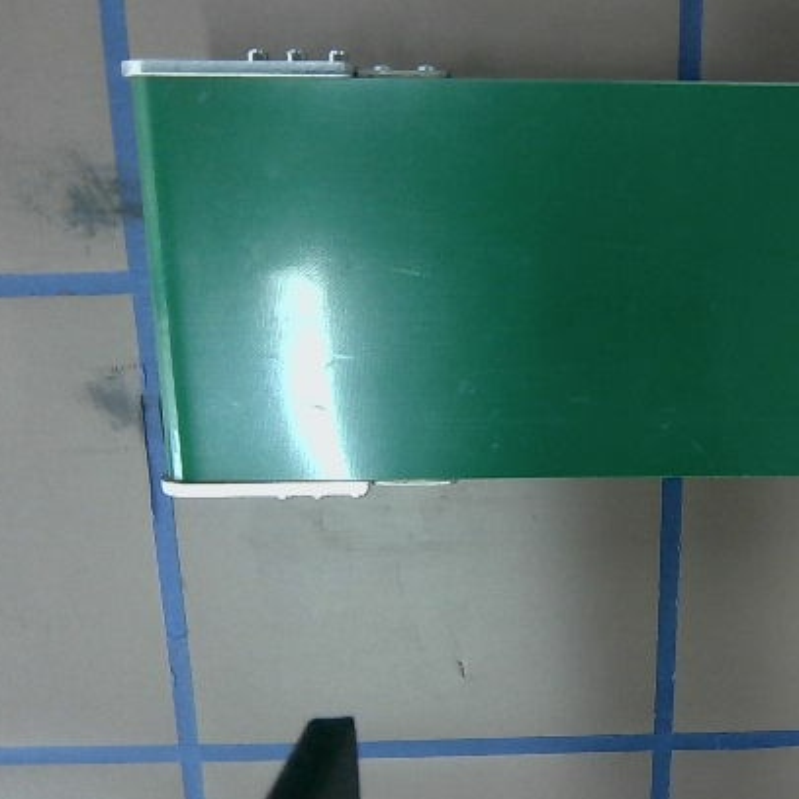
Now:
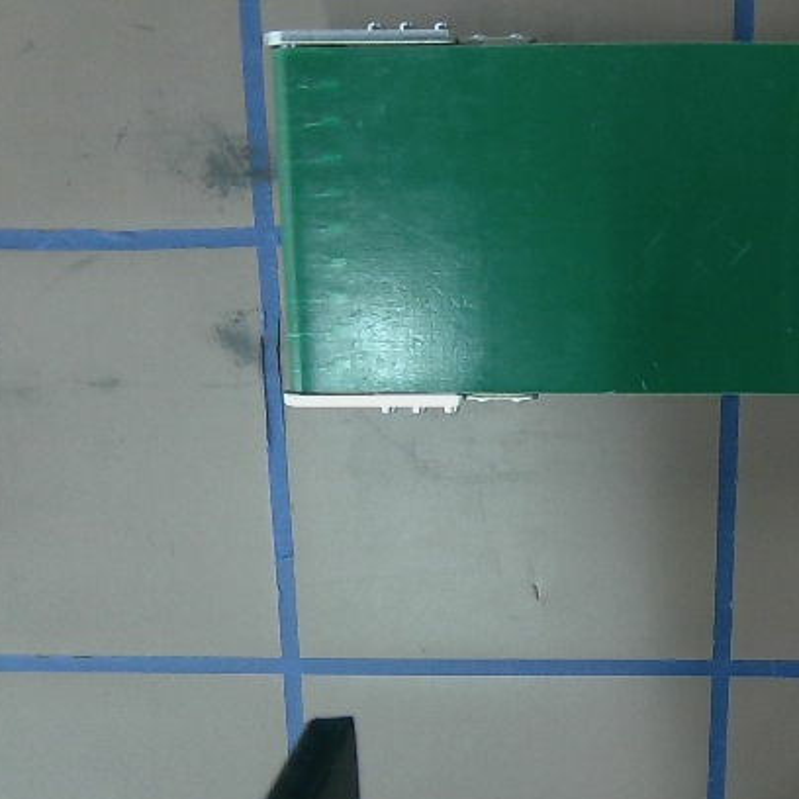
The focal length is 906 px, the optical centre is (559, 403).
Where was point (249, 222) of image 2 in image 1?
[122, 265]
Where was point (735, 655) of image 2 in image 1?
[677, 728]
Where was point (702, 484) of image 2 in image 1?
[642, 552]
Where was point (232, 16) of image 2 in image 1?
[91, 26]
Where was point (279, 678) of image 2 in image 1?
[175, 767]
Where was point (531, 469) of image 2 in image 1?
[454, 538]
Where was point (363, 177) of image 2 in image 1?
[246, 233]
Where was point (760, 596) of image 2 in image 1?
[704, 667]
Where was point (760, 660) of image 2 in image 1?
[704, 733]
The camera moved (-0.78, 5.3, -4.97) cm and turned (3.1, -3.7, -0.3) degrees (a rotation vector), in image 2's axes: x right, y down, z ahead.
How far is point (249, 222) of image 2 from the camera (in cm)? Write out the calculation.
In image 1: (122, 265)
Lens distortion: small
Corrected for the turn = (122, 265) rotated by (-3.1, 3.7, 0.3) degrees = (195, 316)
Disparity in y = 316 - 222 = 94 px
Pixels from centre = 316 - 403 = -87 px
Depth = (focal length * move down - pixels from centre * move ahead) / disparity = (906 * 5.3 - (-87) * (-4.97)) / 94 = (4801.8 - 432.39) / 94 = 4369.41 / 94 = 46.5 cm
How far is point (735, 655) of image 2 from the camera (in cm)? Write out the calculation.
In image 1: (677, 728)
Lens distortion: small
Corrected for the turn = (677, 728) rotated by (-3.1, 3.7, 0.3) degrees = (738, 789)
Disparity in y = 789 - 655 = 134 px
Pixels from centre = 789 - 403 = 386 px
Depth = (focal length * move down - pixels from centre * move ahead) / disparity = (906 * 5.3 - 386 * (-4.97)) / 134 = (4801.8 - (-1918.42)) / 134 = 6720.22 / 134 = 50.2 cm
